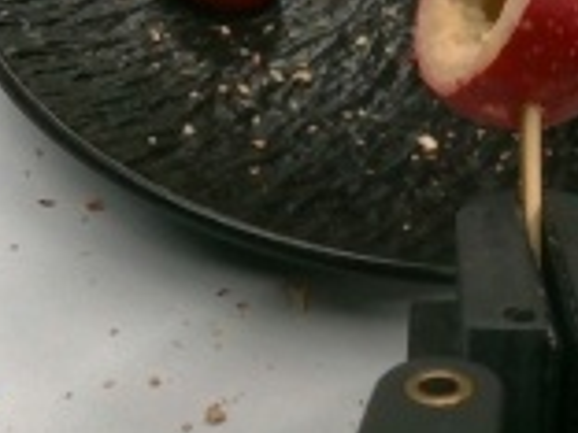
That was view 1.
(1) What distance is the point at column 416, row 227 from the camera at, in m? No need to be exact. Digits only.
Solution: 0.15
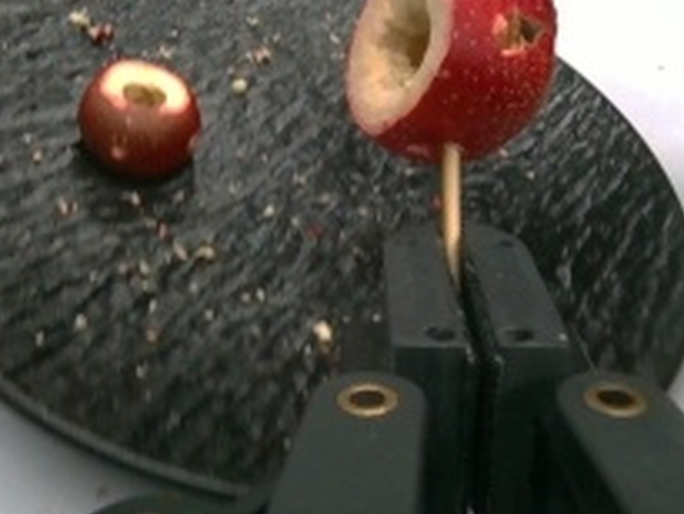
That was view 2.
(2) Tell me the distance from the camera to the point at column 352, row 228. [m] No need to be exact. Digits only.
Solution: 0.19
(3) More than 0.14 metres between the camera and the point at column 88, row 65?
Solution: yep
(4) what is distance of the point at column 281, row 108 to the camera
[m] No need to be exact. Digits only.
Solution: 0.22
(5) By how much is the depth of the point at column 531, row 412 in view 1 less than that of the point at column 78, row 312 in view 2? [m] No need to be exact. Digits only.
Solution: 0.08
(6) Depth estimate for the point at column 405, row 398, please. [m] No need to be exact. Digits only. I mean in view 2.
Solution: 0.07
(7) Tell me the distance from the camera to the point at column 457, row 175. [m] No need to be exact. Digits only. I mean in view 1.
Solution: 0.17
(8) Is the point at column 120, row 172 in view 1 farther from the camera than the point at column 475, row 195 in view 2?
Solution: nope
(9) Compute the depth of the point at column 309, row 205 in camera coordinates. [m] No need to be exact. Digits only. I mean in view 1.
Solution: 0.15
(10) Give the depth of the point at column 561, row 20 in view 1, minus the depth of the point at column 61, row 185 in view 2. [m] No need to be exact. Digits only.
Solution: -0.10
